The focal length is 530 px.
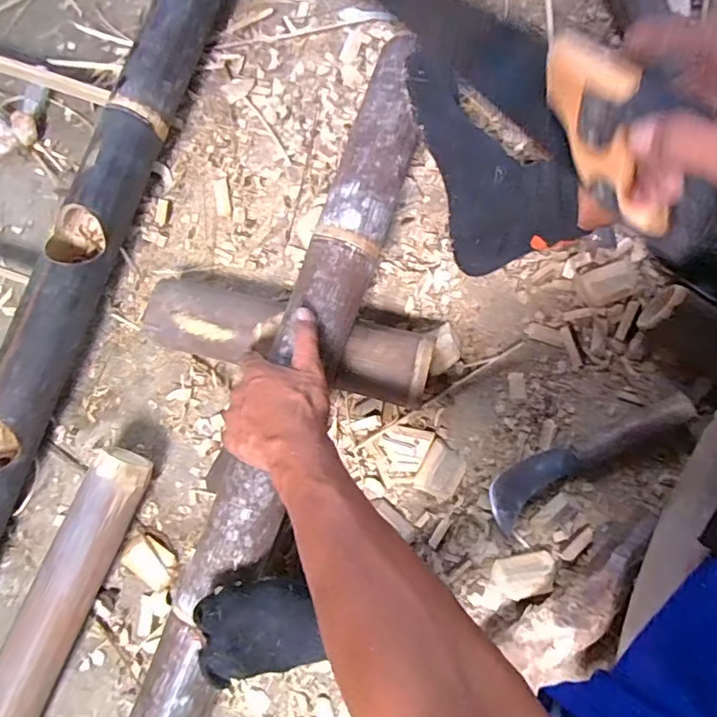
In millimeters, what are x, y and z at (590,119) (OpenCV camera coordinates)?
(149, -154, 340)

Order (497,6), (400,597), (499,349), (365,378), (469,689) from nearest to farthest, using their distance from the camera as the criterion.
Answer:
(469,689)
(400,597)
(365,378)
(499,349)
(497,6)

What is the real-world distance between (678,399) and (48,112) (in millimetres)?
802

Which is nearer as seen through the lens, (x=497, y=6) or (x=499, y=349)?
(x=499, y=349)

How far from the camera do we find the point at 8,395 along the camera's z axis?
20.60 inches

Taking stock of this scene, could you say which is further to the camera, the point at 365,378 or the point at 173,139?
the point at 173,139

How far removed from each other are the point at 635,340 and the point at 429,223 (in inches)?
10.61

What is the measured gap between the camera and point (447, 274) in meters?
0.615

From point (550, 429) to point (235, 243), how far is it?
42.4 cm

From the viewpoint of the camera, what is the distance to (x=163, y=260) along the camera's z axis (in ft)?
2.036

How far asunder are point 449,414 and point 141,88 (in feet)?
1.603

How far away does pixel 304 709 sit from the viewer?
0.553m

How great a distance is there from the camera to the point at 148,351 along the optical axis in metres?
0.611

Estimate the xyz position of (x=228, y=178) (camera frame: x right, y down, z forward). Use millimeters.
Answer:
(-157, -217, 636)

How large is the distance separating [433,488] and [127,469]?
1.051 ft

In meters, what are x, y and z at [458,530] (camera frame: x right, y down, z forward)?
(0.109, 0.187, 0.576)

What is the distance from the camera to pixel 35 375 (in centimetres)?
54.2

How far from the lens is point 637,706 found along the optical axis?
0.326 m

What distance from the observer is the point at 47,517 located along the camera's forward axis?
1.889 feet

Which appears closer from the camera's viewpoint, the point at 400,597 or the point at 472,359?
the point at 400,597

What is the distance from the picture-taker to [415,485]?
57.9cm

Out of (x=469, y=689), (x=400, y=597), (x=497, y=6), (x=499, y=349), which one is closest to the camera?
(x=469, y=689)

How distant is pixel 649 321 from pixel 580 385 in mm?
98
